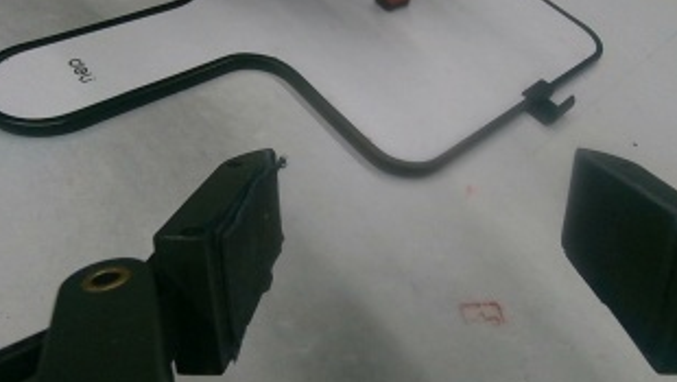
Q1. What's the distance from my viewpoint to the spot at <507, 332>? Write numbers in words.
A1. fourteen centimetres

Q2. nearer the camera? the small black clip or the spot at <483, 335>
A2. the spot at <483, 335>

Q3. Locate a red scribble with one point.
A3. <483, 311>

